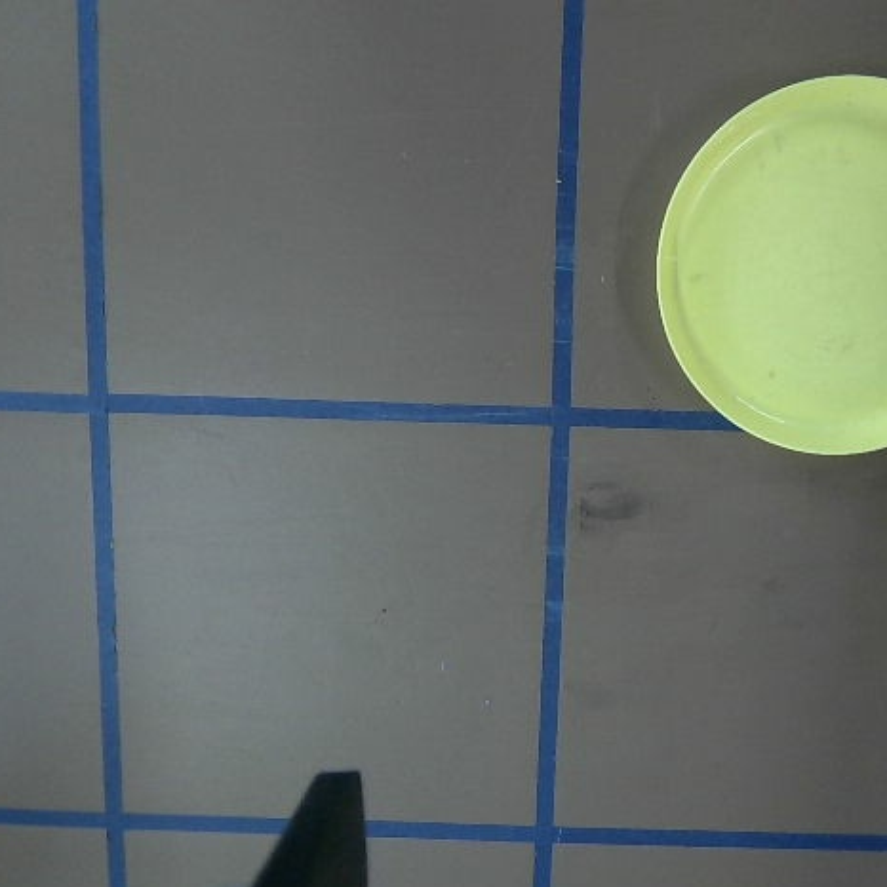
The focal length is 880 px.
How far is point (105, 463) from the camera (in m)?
0.471
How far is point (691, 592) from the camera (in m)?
0.482
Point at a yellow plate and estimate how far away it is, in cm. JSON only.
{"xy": [842, 248], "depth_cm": 45.2}
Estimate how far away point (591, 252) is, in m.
0.454
